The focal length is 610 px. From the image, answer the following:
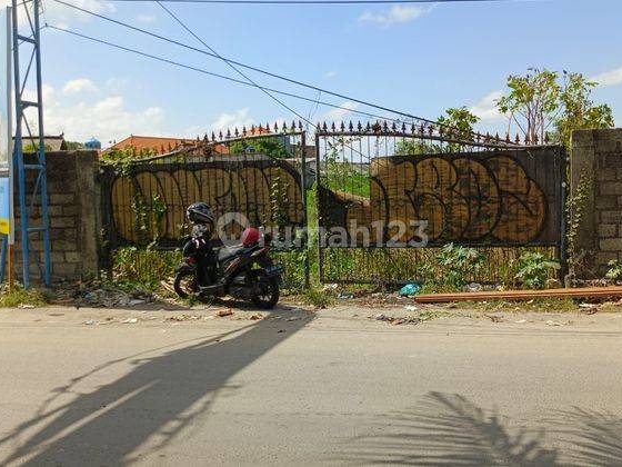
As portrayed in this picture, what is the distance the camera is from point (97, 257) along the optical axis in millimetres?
10003

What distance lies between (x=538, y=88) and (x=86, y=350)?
13.8m

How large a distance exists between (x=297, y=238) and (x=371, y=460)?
5919mm

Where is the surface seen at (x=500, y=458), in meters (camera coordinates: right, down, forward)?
(1.06, 1.26, 3.39)

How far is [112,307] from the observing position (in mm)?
8646

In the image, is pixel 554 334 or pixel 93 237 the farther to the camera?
pixel 93 237

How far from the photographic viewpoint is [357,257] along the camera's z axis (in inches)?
360

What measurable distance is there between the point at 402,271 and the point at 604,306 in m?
2.76

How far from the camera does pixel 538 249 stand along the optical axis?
872cm

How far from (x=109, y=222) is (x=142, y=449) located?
6.97 metres

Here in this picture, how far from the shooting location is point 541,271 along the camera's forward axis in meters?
8.32

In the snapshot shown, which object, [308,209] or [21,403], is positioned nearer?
[21,403]

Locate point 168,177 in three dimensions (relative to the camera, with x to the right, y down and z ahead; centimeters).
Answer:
(-227, -89, 978)

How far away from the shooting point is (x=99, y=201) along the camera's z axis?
10.0 m

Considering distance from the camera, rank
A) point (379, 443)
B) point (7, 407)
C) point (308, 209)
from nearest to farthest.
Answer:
1. point (379, 443)
2. point (7, 407)
3. point (308, 209)

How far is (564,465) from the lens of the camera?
3288 millimetres

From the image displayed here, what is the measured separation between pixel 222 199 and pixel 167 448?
616 centimetres

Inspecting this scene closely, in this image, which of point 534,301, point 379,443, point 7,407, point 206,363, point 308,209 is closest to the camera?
point 379,443

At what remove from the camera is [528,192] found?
28.3 ft

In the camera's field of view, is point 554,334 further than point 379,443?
Yes

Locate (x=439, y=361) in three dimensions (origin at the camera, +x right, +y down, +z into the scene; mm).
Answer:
(1135, 1135, 5386)

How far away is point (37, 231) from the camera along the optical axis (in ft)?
32.0

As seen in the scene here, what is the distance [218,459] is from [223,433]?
0.38m
